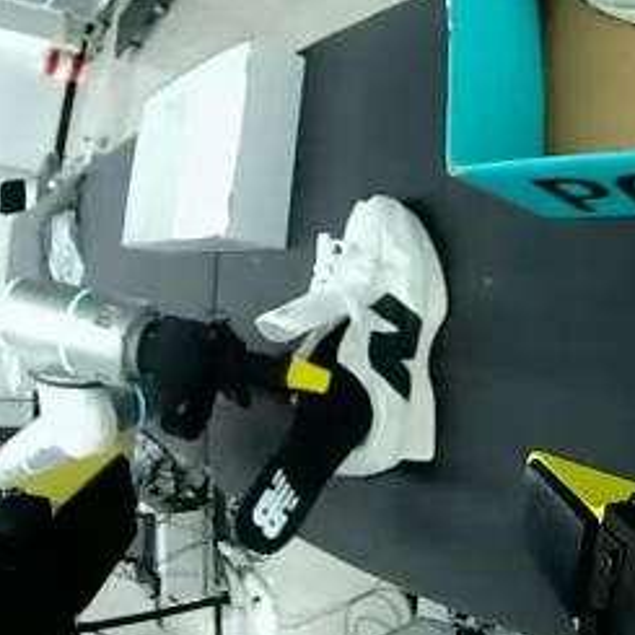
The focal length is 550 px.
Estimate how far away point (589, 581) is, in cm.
7.6
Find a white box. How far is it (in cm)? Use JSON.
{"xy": [219, 130], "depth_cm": 92.9}
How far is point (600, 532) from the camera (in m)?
0.075
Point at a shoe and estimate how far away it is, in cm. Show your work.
Pixel: (374, 281)
Edges: (319, 239), (434, 446)
Size in the image = √((434 − 319)² + (446 − 239)²) = 237 px
Actual size ≈ 24.4 cm
Depth = focal length × actual size ÷ size in the image = 550 × 24.4 ÷ 237 = 56.6 cm
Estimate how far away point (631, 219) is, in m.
0.417
